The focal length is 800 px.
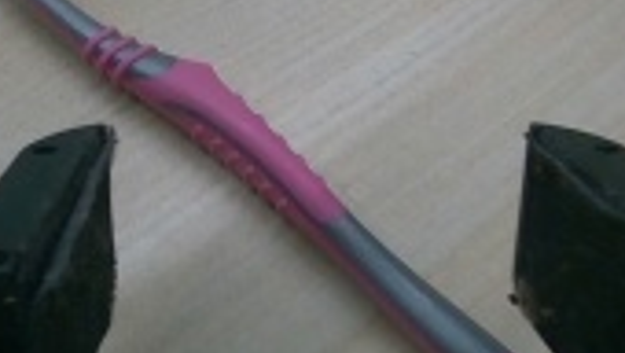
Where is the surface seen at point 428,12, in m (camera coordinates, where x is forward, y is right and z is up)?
(0.149, 0.021, 0.031)

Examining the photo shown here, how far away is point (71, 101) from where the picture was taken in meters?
0.134

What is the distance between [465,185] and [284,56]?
39 mm

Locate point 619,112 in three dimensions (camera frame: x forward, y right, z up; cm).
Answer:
(14.7, 5.5, 1.2)

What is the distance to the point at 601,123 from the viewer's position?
5.74 inches

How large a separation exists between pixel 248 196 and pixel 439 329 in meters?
0.037

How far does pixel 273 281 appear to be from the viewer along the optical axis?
0.422ft

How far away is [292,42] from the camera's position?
5.64 inches

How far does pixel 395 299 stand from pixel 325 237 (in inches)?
0.57

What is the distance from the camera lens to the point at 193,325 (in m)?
0.124

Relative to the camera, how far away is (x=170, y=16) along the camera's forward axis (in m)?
0.142

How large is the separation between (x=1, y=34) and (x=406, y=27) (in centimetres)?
7.3

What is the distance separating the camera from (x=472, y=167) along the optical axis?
5.51 inches

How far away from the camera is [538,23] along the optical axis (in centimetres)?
15.2

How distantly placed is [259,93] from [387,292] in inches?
1.60

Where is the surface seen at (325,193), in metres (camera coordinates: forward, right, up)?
(0.130, 0.002, -0.003)

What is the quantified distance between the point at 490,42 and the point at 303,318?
62 mm

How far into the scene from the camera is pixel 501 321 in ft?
0.435
